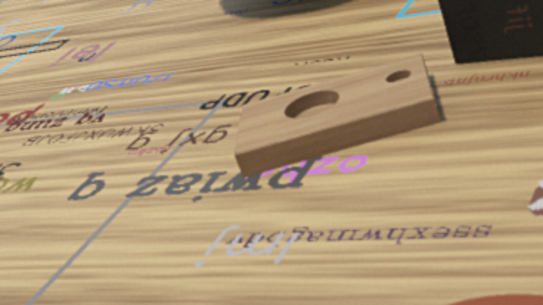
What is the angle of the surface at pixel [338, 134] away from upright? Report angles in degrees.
1
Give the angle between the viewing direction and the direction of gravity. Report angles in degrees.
66
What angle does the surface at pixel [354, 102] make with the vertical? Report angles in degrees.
90
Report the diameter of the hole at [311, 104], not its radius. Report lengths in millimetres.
20
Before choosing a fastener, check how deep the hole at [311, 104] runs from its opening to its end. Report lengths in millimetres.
5
